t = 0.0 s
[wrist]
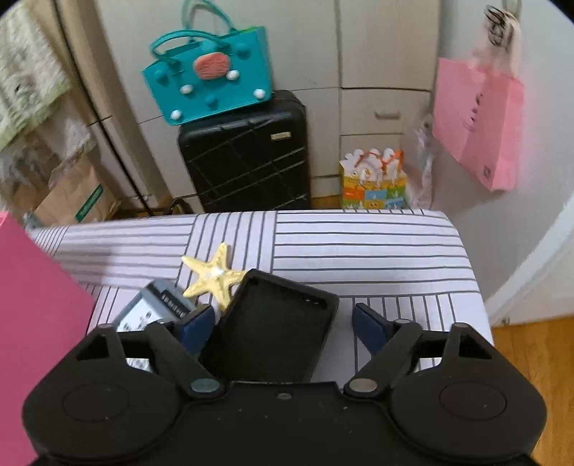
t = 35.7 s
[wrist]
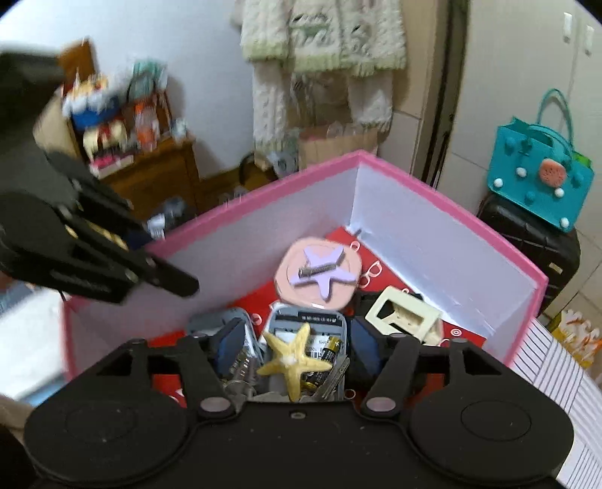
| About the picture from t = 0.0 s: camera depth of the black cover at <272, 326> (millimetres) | 138 |
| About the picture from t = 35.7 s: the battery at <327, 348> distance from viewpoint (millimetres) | 203 |
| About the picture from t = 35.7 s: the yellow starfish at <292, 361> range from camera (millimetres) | 191 |
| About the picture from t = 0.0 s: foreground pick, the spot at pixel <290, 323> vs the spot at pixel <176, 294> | spot at pixel <290, 323> |
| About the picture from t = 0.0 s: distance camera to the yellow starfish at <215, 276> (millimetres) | 177 |
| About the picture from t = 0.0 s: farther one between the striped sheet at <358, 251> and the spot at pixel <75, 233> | spot at pixel <75, 233> |
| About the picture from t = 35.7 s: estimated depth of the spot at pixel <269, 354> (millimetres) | 208 |
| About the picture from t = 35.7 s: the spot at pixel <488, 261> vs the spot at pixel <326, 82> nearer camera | spot at pixel <488, 261> |
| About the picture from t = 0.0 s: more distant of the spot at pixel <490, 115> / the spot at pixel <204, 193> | spot at pixel <204, 193> |
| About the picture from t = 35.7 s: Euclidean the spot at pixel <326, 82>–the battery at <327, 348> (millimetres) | 1294 |
